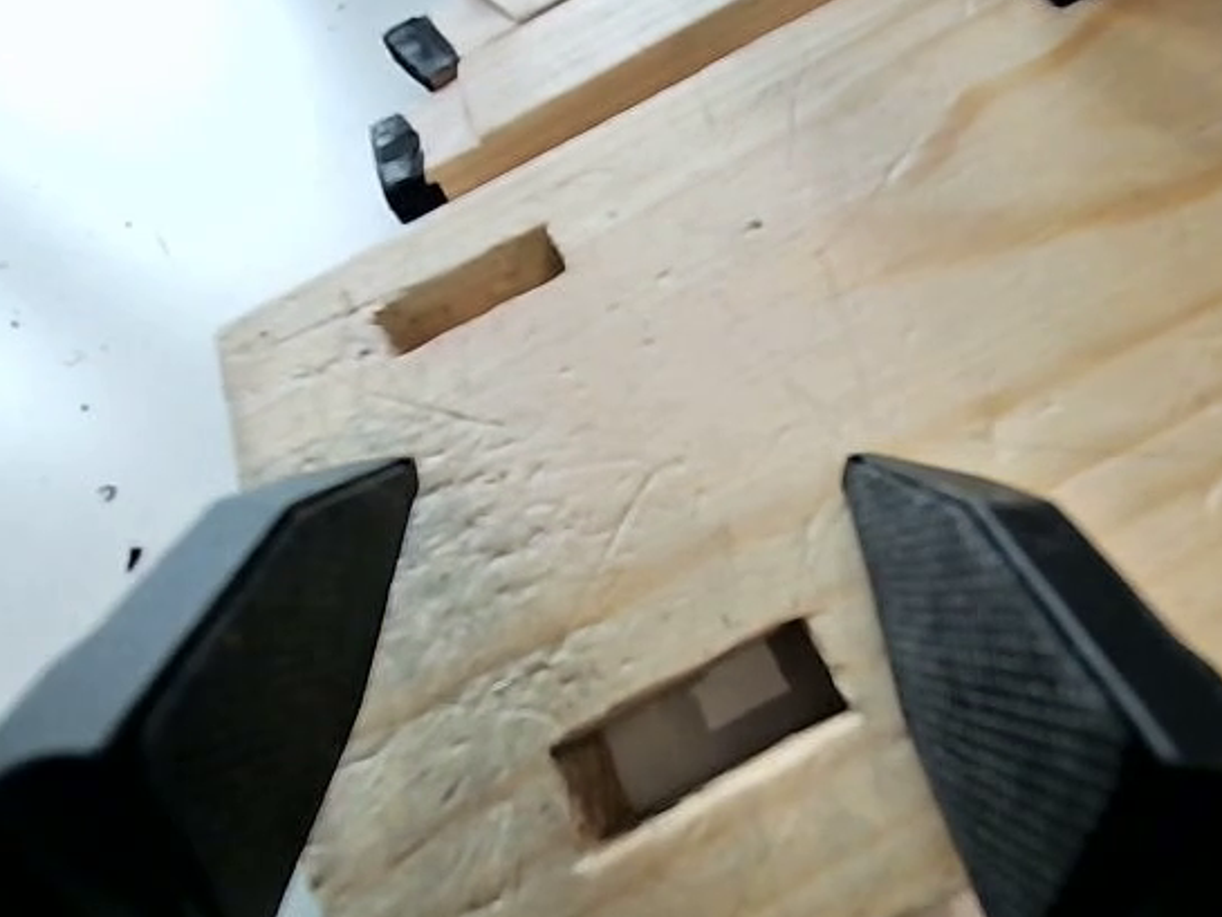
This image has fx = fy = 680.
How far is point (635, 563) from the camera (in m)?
0.095
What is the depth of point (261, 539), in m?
0.067
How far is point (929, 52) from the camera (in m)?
0.123
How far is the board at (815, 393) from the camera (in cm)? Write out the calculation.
Physical size ≈ 14.1 cm
Edge pixels: (755, 44), (906, 910)
Size in pixels = √((906 - 755)² + (910 - 44)²) = 879 px
Distance = focal length · physical size / size in pixels = 680 · 14.1 / 879 = 10.9 cm
